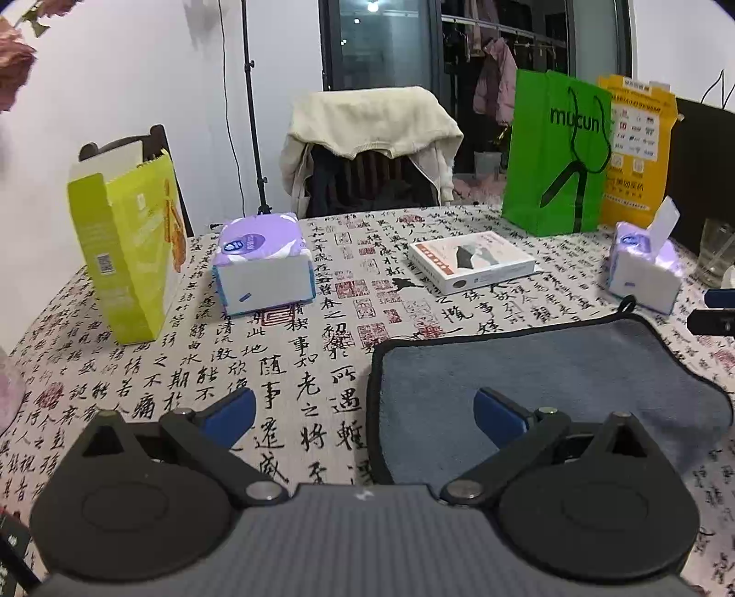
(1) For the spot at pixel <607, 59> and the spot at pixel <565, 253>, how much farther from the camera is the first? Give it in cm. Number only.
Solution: 110.8
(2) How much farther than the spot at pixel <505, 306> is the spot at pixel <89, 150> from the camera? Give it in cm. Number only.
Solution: 14.1
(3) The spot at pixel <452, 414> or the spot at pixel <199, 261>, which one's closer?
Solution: spot at pixel <452, 414>
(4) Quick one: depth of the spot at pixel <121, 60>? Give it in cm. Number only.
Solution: 54.7
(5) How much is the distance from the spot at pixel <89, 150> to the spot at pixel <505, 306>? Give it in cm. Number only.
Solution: 79.4
